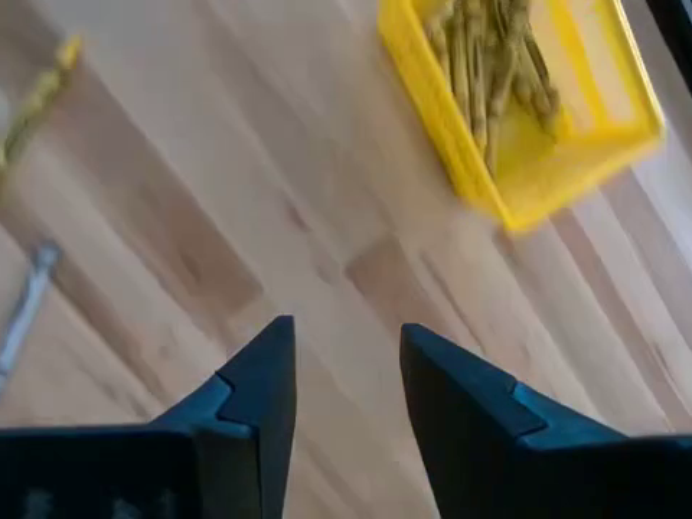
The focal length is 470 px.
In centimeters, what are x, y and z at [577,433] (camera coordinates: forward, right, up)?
(6.2, 3.0, -2.3)

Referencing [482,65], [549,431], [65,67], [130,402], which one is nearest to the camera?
[549,431]

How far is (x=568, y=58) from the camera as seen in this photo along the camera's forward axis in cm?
28.8

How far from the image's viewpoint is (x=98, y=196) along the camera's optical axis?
244mm

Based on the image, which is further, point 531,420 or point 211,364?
point 211,364

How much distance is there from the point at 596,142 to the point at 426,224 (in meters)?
0.114

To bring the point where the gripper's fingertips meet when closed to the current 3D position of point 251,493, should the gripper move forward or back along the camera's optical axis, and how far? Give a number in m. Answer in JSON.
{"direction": "back", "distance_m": 0.054}

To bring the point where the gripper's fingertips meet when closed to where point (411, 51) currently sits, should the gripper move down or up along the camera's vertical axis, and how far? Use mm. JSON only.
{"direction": "up", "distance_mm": 127}

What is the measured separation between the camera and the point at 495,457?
2.58 inches

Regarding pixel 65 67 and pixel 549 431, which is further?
pixel 65 67

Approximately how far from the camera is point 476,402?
7.0 cm

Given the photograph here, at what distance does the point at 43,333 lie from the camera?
0.795 feet

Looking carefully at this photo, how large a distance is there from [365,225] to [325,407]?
4.56 inches

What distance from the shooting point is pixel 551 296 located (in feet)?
1.084

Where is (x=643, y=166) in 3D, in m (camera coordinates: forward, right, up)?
(0.342, 0.209, 0.066)

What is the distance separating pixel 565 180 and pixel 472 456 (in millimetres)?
236

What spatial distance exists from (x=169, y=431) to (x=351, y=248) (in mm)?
253

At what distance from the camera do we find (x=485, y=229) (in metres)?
0.311

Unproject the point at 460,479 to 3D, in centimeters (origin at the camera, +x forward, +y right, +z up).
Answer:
(7.6, 1.8, -3.5)

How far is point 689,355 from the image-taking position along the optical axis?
370mm

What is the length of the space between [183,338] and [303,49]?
180mm

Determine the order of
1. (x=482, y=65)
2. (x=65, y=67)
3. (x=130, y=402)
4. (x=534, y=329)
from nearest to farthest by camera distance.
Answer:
1. (x=65, y=67)
2. (x=130, y=402)
3. (x=482, y=65)
4. (x=534, y=329)

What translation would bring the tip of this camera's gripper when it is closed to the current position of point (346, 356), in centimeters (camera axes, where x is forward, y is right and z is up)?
(18.3, -0.4, -4.2)

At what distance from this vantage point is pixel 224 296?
0.879ft

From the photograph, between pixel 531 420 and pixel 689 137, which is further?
pixel 689 137

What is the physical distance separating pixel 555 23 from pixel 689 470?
1.003 feet

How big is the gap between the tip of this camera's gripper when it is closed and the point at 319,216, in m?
0.177
